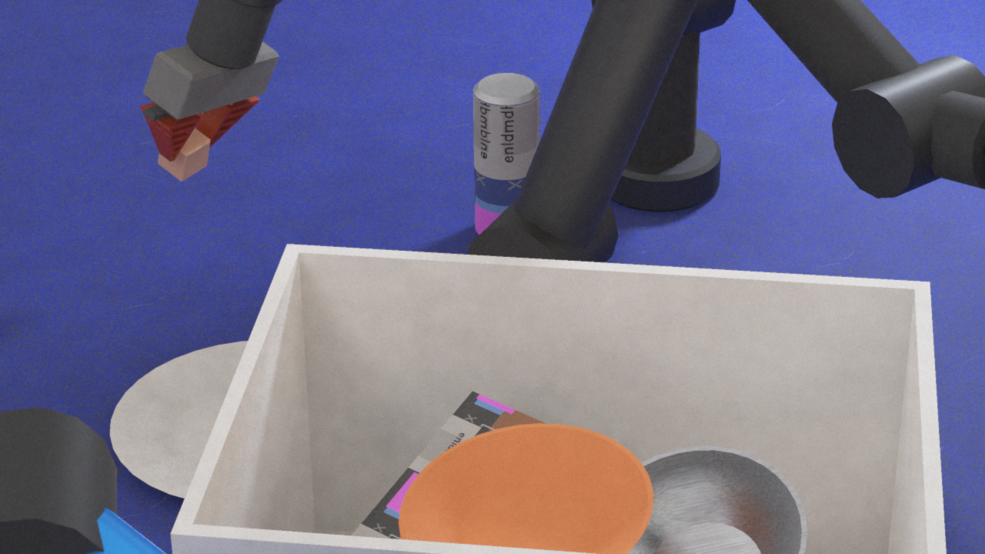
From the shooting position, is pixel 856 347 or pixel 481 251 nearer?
pixel 856 347

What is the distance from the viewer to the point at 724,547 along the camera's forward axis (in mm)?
1332

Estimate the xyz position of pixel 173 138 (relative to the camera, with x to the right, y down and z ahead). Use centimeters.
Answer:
(-24.3, -10.5, 177.4)

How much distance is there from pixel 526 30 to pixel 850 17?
0.615 m

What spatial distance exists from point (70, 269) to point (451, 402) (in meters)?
0.490

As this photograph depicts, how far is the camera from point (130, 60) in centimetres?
219.7

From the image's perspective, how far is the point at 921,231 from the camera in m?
1.910

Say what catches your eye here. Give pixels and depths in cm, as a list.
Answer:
- can [502,141]: 184.3 cm

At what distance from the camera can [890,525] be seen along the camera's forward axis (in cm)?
150.7

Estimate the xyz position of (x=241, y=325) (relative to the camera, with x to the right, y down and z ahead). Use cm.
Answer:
(-19.4, 3.7, 179.7)

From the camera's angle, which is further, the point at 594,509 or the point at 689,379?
the point at 689,379

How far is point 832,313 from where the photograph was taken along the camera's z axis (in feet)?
4.696

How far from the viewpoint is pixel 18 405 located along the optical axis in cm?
170.6

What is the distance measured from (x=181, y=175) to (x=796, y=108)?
0.596 meters

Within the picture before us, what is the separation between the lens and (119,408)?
1.676 meters

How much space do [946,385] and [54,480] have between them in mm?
938

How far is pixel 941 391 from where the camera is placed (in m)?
1.711
